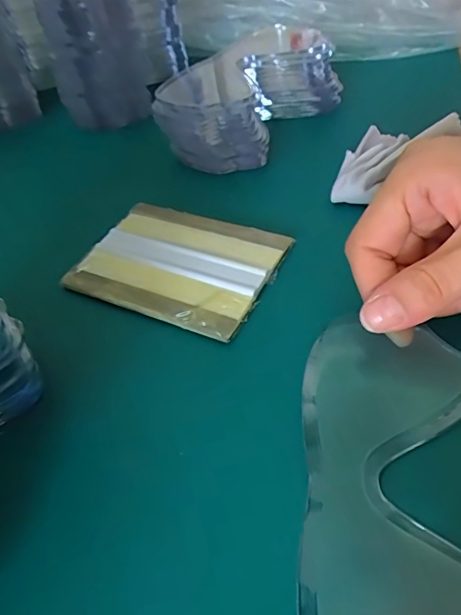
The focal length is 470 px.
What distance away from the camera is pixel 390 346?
0.623 ft

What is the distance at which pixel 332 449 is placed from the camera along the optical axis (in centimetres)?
16.9

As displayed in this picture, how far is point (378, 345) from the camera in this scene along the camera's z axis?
191mm

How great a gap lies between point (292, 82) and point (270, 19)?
16.5cm

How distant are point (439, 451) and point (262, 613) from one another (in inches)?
3.28

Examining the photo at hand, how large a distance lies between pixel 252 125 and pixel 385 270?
14.3 cm

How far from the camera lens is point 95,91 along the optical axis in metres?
0.35

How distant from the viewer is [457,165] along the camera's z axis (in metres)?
0.17

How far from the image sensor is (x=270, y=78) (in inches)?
12.50

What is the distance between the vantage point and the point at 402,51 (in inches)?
15.48

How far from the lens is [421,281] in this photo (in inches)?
6.93

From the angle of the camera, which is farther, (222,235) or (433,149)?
(222,235)

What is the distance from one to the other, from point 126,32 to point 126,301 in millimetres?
221

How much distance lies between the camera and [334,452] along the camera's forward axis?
16.8 centimetres

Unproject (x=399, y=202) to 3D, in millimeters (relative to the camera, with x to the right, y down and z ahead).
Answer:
(66, -41, 184)

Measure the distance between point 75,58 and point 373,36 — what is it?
0.25m

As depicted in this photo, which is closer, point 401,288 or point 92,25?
point 401,288

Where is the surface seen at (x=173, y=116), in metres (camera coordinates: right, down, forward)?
(-0.035, -0.116, 0.285)

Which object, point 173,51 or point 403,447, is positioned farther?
point 173,51

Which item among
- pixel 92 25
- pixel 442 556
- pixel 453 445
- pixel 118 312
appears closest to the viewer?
pixel 442 556

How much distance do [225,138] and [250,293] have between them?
114 millimetres

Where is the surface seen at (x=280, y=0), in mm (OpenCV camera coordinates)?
(46, -285, 437)

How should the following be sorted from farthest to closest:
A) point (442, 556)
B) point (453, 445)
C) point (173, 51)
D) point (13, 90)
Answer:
point (173, 51) → point (13, 90) → point (453, 445) → point (442, 556)
